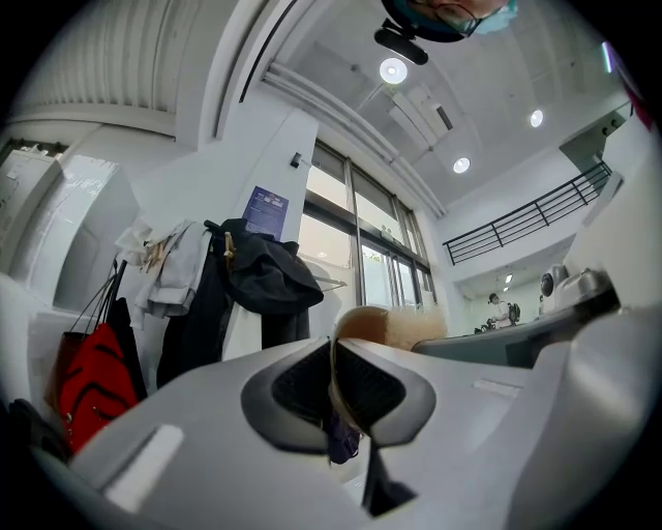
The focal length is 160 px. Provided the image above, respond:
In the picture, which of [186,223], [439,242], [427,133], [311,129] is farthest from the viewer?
[439,242]

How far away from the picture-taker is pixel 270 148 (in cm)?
137.5

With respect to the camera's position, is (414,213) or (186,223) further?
(414,213)

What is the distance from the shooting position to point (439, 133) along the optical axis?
2.726m

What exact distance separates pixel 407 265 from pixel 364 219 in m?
1.330

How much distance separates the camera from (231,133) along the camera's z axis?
3.763 feet

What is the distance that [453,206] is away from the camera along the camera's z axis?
442.6cm

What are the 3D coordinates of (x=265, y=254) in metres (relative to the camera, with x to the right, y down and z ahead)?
(-0.211, -0.025, 0.496)

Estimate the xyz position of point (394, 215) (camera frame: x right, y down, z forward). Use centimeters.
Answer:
(162.5, -113.3, 359.4)

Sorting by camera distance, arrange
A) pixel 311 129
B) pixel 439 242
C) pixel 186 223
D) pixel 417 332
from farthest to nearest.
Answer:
pixel 439 242, pixel 311 129, pixel 186 223, pixel 417 332

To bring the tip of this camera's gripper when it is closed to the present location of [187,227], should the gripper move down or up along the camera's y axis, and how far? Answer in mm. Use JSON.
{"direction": "up", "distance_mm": 202}

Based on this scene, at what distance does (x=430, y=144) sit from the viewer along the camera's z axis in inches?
120.05

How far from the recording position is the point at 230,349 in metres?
0.372

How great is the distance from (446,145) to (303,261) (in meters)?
5.070

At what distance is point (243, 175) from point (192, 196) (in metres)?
0.445

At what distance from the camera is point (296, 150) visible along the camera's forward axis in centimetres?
159.9

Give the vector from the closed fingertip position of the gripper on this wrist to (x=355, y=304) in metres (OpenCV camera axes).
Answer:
(0.306, 0.459, 1.681)

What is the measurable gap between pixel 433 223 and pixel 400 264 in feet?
10.224

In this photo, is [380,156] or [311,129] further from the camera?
[380,156]

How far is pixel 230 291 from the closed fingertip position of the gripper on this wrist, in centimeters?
48.2

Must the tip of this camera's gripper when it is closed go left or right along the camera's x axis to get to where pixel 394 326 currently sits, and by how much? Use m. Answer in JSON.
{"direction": "right", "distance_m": 0.044}

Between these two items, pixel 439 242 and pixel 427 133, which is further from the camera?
pixel 439 242

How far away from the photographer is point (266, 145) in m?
1.353

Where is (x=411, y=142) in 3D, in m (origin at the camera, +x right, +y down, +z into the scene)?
(2.125, -3.083, 3.157)

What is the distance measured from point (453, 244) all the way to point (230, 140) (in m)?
5.835

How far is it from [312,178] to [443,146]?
3919mm

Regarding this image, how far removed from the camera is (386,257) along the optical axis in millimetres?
2582
